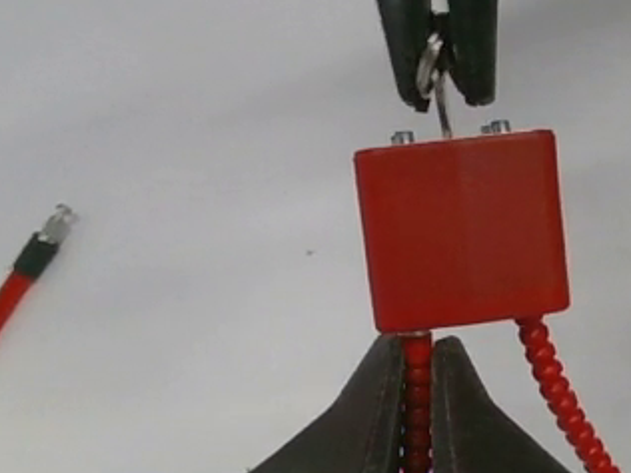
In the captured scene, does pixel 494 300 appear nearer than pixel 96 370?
Yes

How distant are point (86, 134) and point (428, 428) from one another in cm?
45.6

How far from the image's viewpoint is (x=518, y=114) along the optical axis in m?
0.341

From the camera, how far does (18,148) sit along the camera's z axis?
57.6 centimetres

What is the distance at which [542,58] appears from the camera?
0.344m

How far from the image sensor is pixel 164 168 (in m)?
0.473

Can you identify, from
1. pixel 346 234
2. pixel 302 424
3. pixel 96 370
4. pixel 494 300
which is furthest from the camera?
pixel 96 370

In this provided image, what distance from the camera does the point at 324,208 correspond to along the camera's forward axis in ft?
1.272

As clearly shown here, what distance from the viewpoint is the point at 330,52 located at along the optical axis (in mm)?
427

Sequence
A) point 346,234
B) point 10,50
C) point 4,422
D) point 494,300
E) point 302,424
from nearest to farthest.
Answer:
point 494,300, point 302,424, point 346,234, point 4,422, point 10,50

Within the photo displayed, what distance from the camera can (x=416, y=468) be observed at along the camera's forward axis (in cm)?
12.0

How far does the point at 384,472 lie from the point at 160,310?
0.357 metres

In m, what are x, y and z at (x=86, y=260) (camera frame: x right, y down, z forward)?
(-0.133, 0.014, 0.484)

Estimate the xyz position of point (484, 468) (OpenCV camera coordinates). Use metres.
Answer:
(0.018, 0.025, 0.083)

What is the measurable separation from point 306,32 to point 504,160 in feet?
1.122

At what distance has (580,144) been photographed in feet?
1.040

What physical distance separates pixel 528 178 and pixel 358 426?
1.89 inches

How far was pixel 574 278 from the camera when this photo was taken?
0.975 feet

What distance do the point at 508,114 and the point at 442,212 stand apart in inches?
9.39

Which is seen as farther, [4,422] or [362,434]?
[4,422]

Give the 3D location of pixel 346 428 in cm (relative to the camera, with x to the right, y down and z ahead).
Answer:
(0.4, 2.4, 9.8)

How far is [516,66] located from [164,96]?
0.235 metres

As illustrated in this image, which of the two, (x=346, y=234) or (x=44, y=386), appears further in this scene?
(x=44, y=386)
